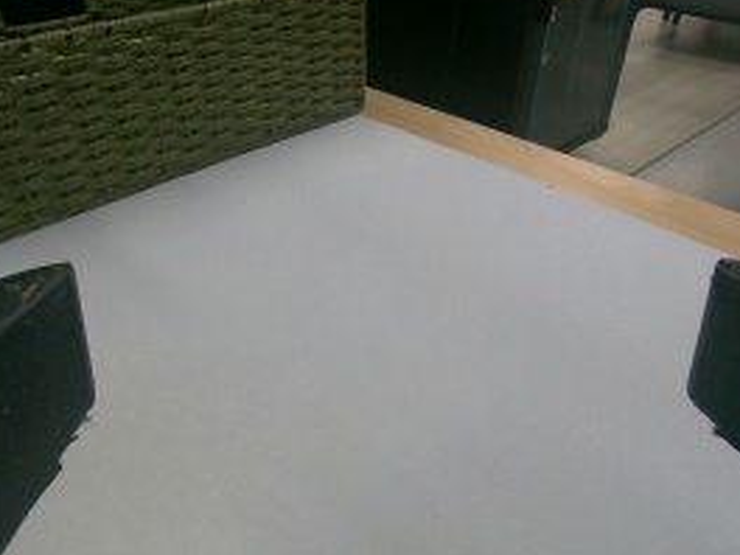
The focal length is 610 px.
Input: In this picture, how far from the camera is the basket seen at (105, 85)? Roughly is fine.
Output: Looks like 395 millimetres.
Input: Which is farther away in this picture, the point at (452, 35) or the point at (332, 250)?
Output: The point at (452, 35) is deeper.
Input: Does the point at (88, 138) or the point at (735, 301) sit farther from the camera?
Output: The point at (88, 138) is the farther one.
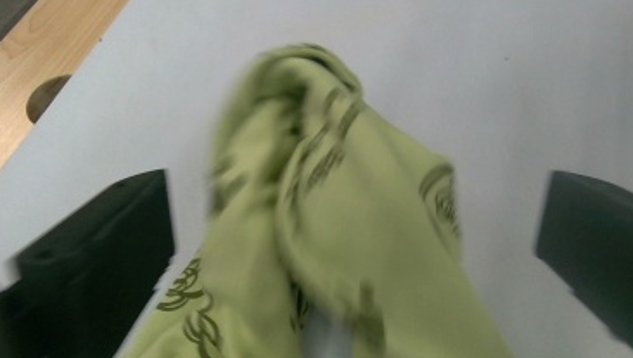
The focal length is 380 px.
Input: In this picture, how far from the camera is the point at (542, 343)? Roughly is fine.
Output: Looks like 188 millimetres.
Input: Which is farther away in this picture, the point at (554, 40) or the point at (581, 239)?
Output: The point at (554, 40) is deeper.
Input: Does the point at (386, 73) or the point at (549, 345) sit farther from the camera?
Output: The point at (386, 73) is the farther one.
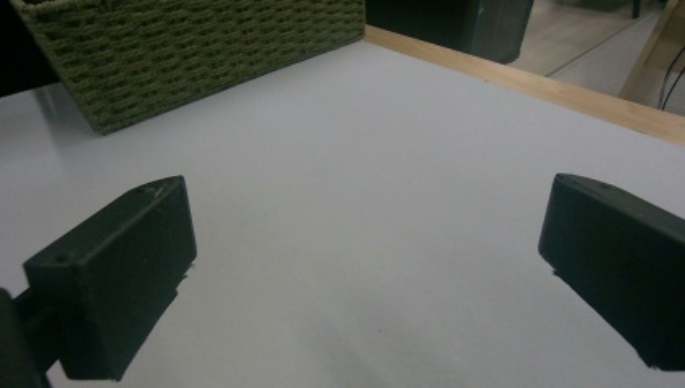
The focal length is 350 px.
Input: In this picture, how far from the camera is the point at (443, 50)? Roughly is fine.
Output: Looks like 527 millimetres.
Input: Which is farther away in this picture, the green basket seen at (194, 49) or the point at (270, 185)?
Output: The green basket seen at (194, 49) is deeper.
Input: Does the wooden edge strip seen at (525, 80) or the point at (525, 265) sit farther from the camera?
Output: The wooden edge strip seen at (525, 80) is the farther one.
